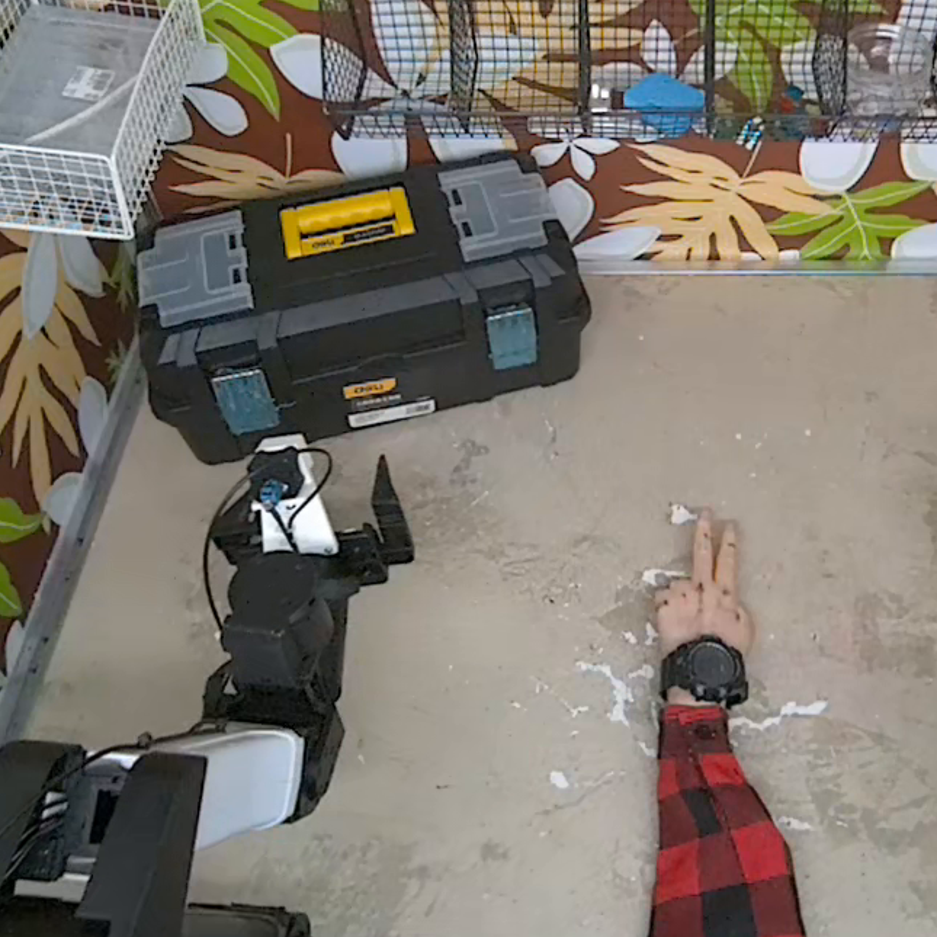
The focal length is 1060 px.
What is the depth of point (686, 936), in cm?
77.1
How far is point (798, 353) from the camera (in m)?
1.15
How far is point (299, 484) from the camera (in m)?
0.75
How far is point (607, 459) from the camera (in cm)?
107.3
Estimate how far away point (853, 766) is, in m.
0.88
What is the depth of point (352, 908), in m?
0.81
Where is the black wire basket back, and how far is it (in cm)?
(484, 16), 99.8 cm
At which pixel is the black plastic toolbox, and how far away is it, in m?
(360, 304), 0.968 m
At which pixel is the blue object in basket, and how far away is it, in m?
(670, 108), 0.951 m
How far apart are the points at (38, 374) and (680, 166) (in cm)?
67.7
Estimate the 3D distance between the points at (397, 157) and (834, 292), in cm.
51.1
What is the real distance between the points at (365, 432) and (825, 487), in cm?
46.7
